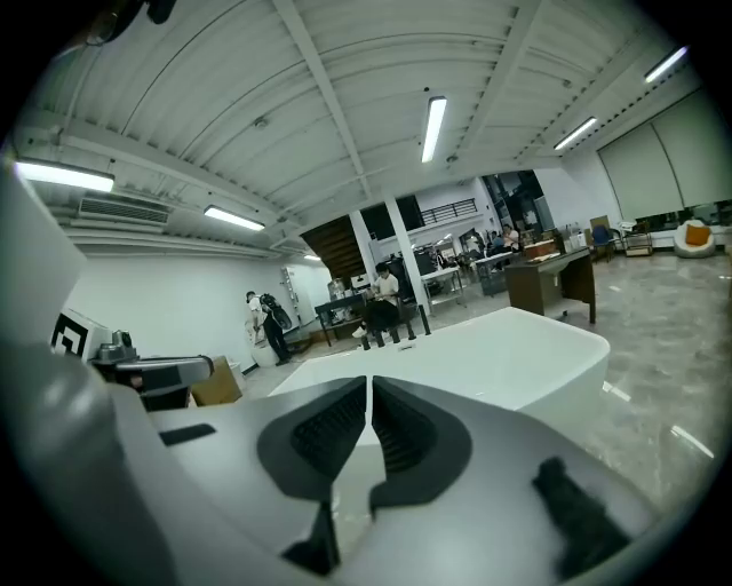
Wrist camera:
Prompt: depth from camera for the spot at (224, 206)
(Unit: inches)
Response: 87.7 in

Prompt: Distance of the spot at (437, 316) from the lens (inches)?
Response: 129.8 in

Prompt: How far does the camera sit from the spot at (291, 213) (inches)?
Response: 134.3 in

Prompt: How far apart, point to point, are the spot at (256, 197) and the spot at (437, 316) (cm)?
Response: 395.4 cm

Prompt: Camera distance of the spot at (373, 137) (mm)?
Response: 1998 mm

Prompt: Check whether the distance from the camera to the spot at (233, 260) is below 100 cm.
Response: no

